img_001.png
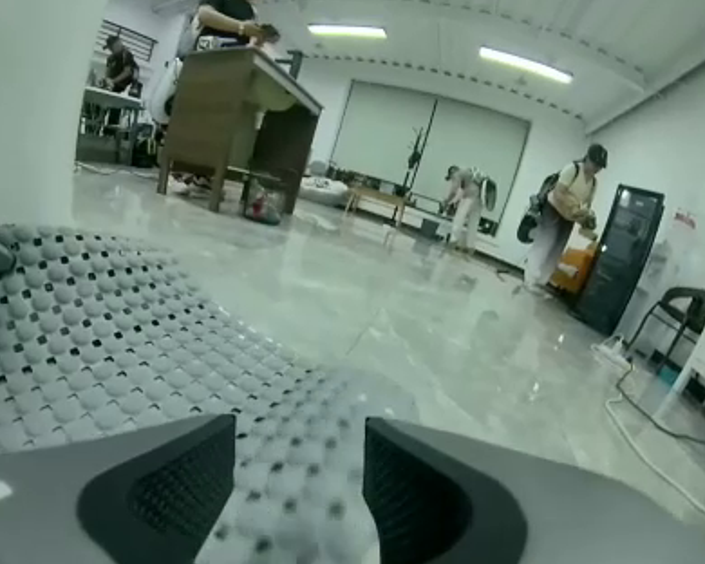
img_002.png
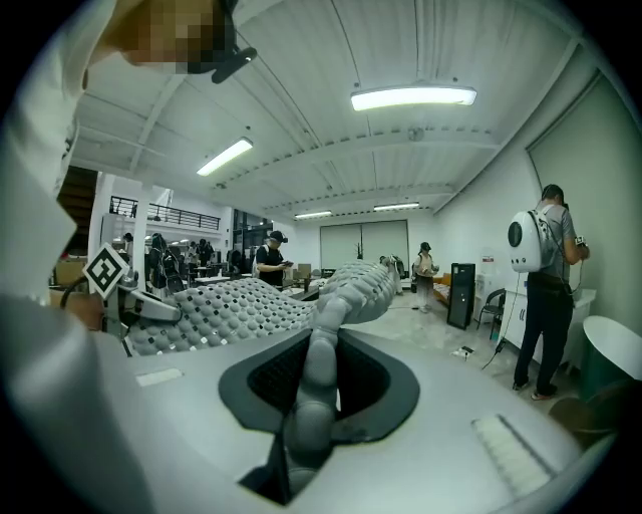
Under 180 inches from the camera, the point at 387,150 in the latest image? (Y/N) Y.
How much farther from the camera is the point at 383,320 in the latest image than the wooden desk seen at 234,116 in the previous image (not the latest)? 60.3 inches.
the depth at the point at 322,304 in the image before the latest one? 21.7 inches.
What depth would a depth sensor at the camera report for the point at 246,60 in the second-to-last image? 34.0 inches.
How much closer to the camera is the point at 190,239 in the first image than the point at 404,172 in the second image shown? 70.3 inches.
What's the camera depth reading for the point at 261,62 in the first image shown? 35.5 inches.
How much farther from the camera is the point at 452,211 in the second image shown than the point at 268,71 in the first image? 77.1 inches.
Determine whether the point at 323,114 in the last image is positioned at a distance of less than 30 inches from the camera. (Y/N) N.
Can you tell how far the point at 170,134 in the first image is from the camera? 40.1 inches.
